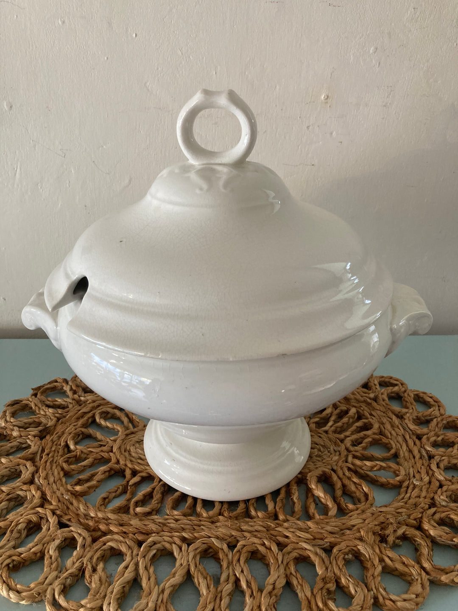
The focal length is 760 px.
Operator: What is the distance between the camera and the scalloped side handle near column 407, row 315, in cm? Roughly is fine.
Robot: 61 centimeters
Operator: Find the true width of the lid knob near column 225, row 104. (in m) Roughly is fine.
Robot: 0.06 meters
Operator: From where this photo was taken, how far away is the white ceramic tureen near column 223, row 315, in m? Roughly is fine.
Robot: 0.52 meters
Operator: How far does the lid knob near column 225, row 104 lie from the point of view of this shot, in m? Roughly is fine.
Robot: 0.57 meters
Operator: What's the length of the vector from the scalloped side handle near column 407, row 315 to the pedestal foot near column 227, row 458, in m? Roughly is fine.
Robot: 0.19 meters
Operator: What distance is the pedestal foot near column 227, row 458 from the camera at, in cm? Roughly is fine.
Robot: 63 centimeters
